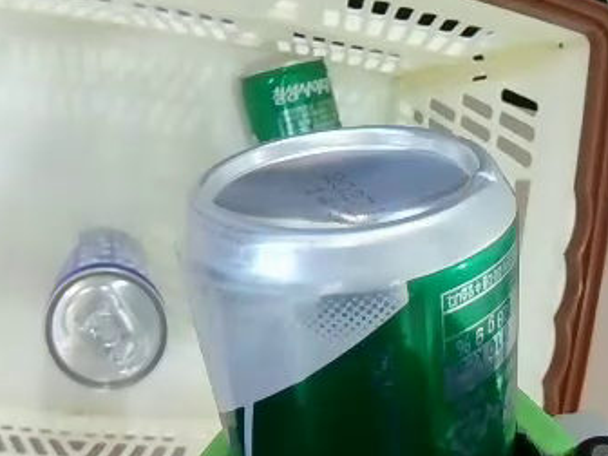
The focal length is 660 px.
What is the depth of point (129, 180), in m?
0.374
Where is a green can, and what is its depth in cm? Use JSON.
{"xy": [288, 98], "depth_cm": 35.5}
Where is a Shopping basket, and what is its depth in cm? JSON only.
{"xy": [6, 47], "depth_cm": 34.2}
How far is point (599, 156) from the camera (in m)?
0.246
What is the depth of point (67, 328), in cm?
24.7
